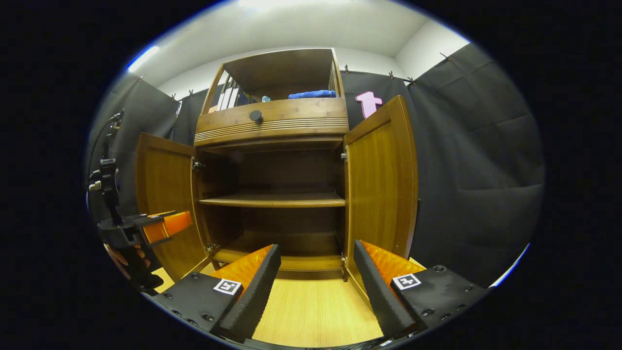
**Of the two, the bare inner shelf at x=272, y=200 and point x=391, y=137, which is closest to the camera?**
Point x=391, y=137

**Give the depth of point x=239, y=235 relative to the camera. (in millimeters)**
254 millimeters

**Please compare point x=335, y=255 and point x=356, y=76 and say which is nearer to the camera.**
Point x=335, y=255

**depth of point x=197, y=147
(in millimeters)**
148 millimeters

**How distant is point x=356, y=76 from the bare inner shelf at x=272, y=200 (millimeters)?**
442 millimeters

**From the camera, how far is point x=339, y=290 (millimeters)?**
143 millimeters

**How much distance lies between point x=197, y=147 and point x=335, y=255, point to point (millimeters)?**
248 millimeters

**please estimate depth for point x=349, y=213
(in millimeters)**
150 millimeters

